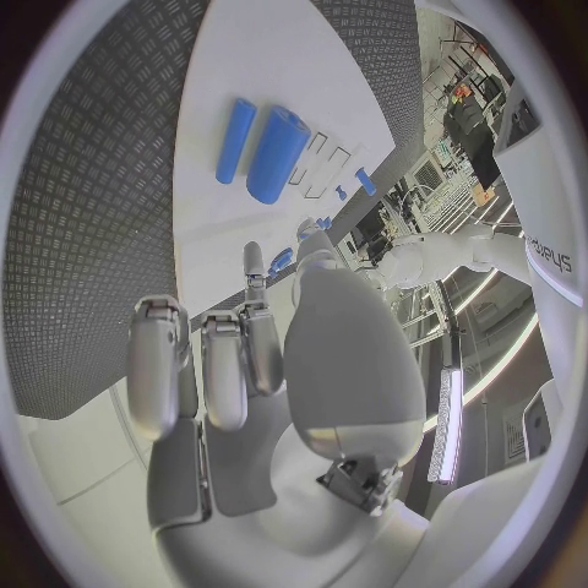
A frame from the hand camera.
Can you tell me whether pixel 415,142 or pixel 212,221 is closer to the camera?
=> pixel 212,221
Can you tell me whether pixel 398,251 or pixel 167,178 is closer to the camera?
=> pixel 167,178
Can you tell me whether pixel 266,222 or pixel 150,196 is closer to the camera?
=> pixel 150,196
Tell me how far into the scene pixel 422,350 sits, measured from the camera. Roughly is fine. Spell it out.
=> two hundred centimetres
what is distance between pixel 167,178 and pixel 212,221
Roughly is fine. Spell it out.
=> six centimetres
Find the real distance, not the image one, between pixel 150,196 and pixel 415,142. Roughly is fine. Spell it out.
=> fifty-six centimetres
